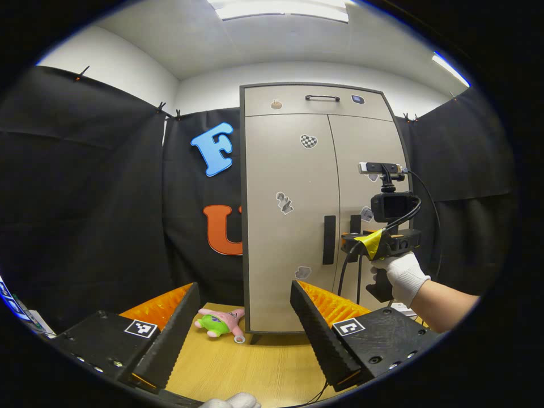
<question>What depth would a depth sensor at the camera report for the spot at pixel (276, 156)?</question>
<answer>It's about 48.6 cm away.</answer>
<question>depth of the spot at pixel (188, 269)</question>
<answer>93.6 cm or so.</answer>
<question>From the camera's point of view, which is nearer: the spot at pixel (279, 332) or the spot at pixel (191, 122)?</question>
<answer>That would be the spot at pixel (279, 332).</answer>
